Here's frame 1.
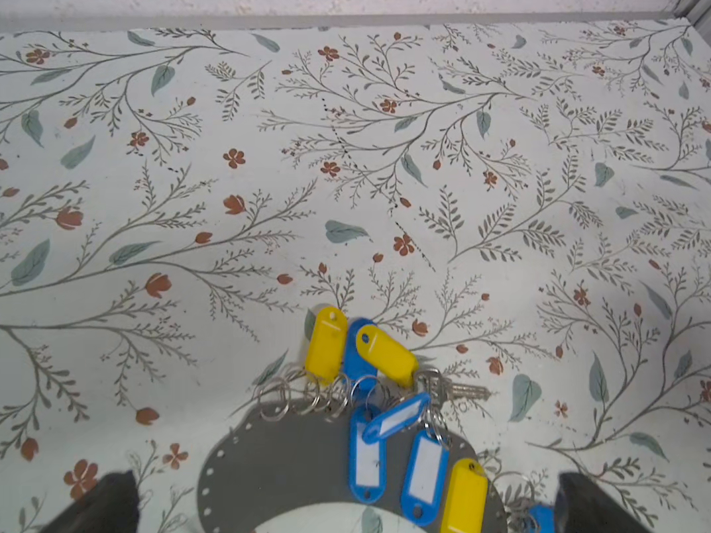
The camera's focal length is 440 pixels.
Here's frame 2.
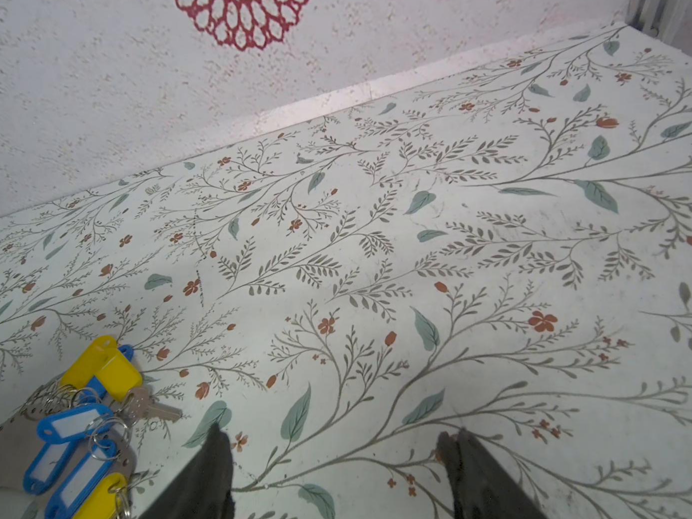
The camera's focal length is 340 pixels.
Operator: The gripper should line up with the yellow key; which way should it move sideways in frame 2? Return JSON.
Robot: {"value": "left"}
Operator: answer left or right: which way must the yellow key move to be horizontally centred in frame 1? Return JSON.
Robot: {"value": "left"}
